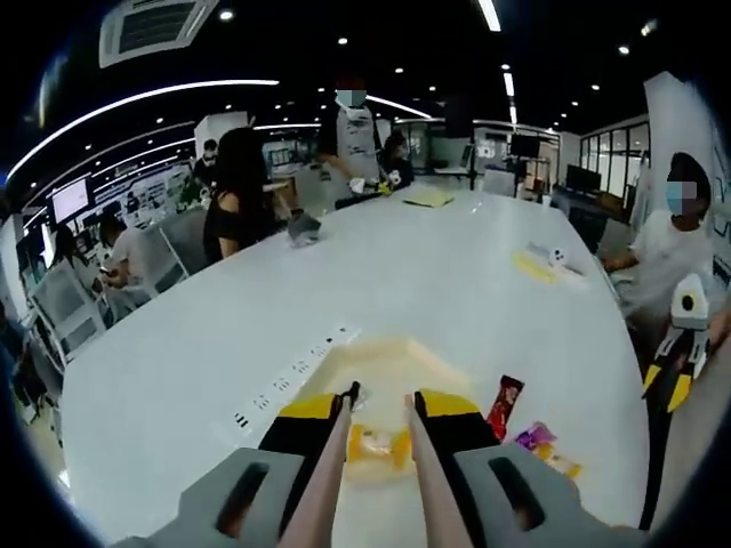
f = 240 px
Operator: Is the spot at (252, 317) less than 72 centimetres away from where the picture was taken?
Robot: Yep.
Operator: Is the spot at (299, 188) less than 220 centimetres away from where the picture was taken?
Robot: Nope.
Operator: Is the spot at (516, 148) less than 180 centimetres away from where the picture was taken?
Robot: Nope.
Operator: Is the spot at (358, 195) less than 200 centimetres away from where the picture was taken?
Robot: Yep.
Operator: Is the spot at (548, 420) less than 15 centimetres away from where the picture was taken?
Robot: Nope.
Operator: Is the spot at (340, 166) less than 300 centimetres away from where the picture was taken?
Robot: Yep.
